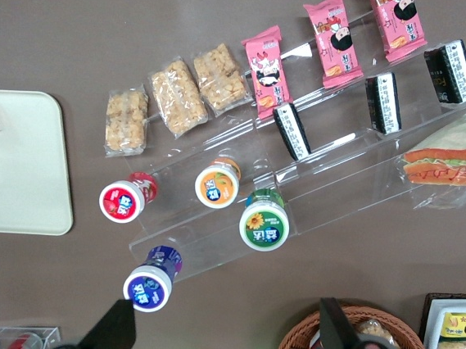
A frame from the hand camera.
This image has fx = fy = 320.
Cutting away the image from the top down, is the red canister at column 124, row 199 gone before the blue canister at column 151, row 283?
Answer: Yes
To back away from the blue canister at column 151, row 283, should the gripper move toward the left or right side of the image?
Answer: Right
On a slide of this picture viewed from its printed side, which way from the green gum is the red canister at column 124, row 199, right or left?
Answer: Left
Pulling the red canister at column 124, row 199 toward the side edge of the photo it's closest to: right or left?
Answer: Left
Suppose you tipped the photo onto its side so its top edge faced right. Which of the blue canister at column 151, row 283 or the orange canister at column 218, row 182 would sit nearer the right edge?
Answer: The orange canister
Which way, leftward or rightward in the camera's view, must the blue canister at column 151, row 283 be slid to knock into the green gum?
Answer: Rightward
